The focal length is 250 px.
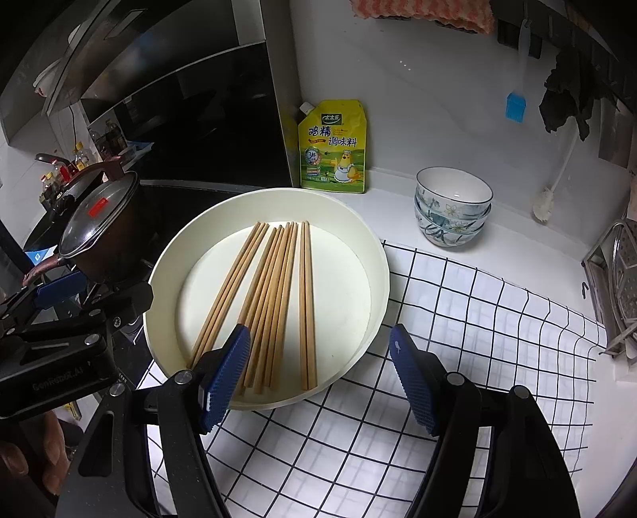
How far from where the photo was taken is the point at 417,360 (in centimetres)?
8.8

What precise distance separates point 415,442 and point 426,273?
0.217 meters

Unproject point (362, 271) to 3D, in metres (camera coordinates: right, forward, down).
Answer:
(0.053, 0.308, -0.001)

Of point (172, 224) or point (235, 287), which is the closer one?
point (235, 287)

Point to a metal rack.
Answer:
(619, 279)

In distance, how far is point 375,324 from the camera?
0.212 meters

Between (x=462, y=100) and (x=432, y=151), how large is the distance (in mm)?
110

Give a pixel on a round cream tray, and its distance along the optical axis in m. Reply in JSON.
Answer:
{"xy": [370, 235], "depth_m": 0.273}

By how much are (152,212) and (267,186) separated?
22.8 centimetres

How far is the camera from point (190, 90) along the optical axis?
31.4 centimetres

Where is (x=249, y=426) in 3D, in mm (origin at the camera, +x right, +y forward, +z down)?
(-78, 226, 172)

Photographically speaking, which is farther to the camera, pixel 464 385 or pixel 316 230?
pixel 316 230

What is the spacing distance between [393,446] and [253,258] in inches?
11.72

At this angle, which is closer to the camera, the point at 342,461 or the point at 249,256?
the point at 342,461

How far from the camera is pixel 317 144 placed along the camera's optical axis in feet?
1.315

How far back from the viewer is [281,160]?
1.296ft

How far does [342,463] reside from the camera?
0.647 feet

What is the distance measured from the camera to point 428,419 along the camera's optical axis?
6.7 cm

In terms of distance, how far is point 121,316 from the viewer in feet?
0.299
